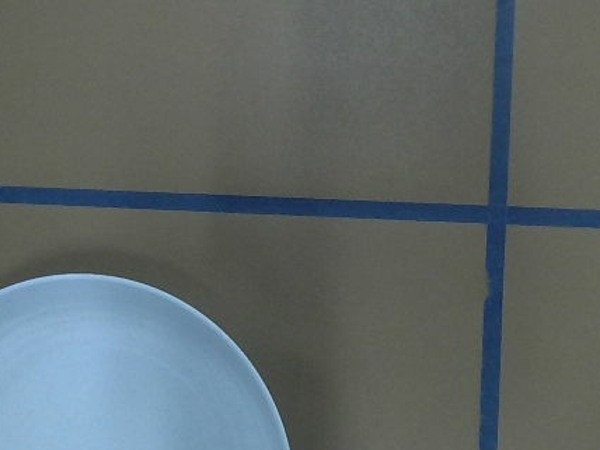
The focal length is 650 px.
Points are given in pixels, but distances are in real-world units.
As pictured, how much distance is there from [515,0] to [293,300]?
0.210 m

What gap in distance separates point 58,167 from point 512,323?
27.5cm

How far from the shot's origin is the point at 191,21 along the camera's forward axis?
389mm

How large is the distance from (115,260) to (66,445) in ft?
0.355

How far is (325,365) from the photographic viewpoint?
358mm

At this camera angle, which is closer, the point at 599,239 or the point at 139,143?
the point at 599,239

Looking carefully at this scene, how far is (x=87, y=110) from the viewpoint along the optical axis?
15.26 inches

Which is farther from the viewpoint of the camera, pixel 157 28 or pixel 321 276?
pixel 157 28

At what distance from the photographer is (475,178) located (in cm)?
36.3

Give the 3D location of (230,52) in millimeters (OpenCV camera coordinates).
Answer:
(-40, -100, 384)

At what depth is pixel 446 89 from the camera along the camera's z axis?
0.370 metres

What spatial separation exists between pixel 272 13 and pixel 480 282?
19.5 centimetres

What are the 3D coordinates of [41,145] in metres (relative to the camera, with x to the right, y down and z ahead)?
(-0.153, -0.047, 0.388)

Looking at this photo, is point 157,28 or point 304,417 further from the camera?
point 157,28

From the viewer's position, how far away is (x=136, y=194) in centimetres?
37.9

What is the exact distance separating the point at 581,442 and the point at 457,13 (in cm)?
24.7

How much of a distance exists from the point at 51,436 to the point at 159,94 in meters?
0.206

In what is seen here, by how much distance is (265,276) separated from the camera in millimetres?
367

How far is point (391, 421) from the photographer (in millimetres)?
351

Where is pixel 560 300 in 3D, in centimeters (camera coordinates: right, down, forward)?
(14.2, 4.1, 35.1)

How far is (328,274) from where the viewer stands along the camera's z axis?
1.194ft
